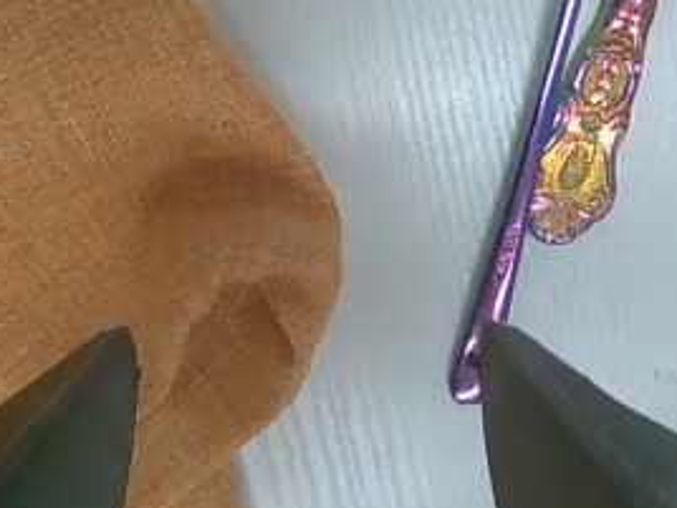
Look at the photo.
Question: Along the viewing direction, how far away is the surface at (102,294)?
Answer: 9.9 inches

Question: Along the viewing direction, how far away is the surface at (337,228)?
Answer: 9.6 inches

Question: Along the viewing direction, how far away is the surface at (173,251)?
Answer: 9.6 inches

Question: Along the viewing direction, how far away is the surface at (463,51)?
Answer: 10.3 inches

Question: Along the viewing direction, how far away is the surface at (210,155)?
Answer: 9.6 inches

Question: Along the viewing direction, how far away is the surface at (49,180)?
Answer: 9.6 inches

